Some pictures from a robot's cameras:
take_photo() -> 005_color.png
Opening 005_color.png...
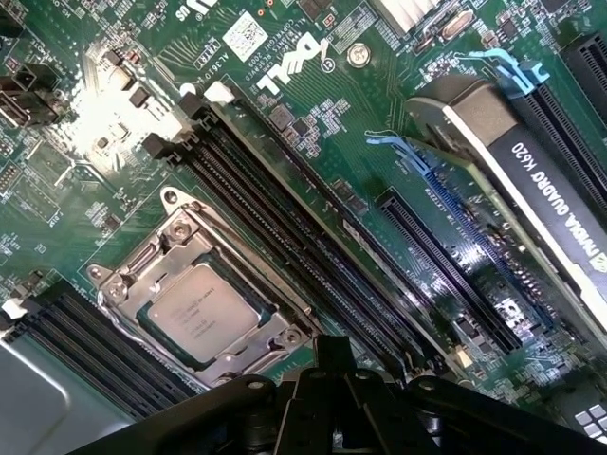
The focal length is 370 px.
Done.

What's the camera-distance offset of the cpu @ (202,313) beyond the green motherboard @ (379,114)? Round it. Along the optical axis, the cpu @ (202,313) is offset behind the green motherboard @ (379,114) by 3 cm.
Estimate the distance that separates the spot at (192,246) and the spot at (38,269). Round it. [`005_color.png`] In the real scene, the spot at (192,246) and the spot at (38,269) are separated by 8 cm, point to point.
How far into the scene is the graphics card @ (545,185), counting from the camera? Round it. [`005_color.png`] The camera is separated from the graphics card @ (545,185) by 8 cm.
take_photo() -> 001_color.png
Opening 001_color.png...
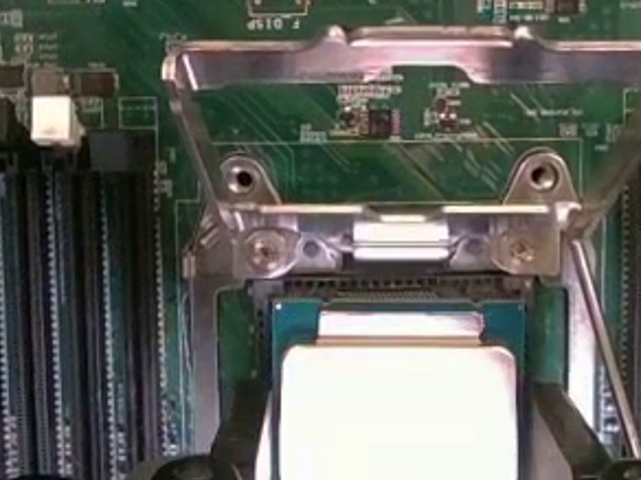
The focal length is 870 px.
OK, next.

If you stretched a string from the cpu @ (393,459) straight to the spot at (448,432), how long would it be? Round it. The actual distance between the cpu @ (393,459) and the spot at (448,432) is close to 1 cm.
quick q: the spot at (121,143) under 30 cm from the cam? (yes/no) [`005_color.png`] Yes
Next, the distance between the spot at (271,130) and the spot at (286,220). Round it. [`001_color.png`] The distance from the spot at (271,130) to the spot at (286,220) is 2 cm.
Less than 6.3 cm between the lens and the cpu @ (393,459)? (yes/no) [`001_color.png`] No
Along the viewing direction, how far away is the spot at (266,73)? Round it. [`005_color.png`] Measured from the camera, the spot at (266,73) is 14 cm away.
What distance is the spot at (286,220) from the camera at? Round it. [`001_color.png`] From the lens, the spot at (286,220) is about 16 cm away.
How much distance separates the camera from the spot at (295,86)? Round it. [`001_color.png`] The camera is separated from the spot at (295,86) by 16 cm.
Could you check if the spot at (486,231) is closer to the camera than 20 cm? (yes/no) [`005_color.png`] Yes
